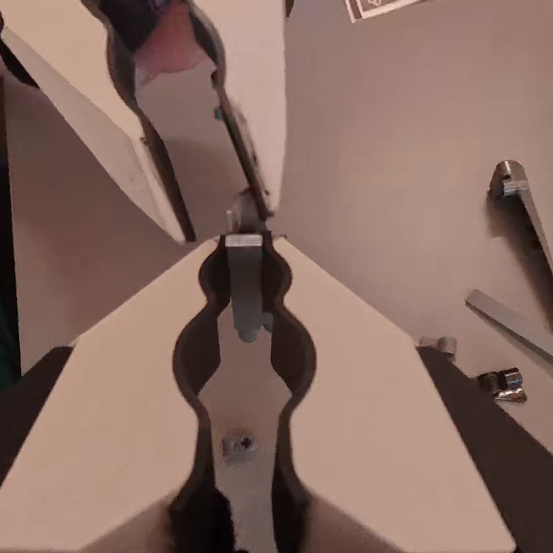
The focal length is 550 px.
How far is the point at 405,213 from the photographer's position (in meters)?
0.28

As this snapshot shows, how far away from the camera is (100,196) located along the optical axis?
0.31 meters

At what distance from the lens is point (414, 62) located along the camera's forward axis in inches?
12.29

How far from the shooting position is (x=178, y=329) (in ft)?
0.32

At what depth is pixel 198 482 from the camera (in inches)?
2.77

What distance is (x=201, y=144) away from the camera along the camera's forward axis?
31.4 centimetres

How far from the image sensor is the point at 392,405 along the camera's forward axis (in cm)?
8.4

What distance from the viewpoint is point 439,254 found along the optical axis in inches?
10.60
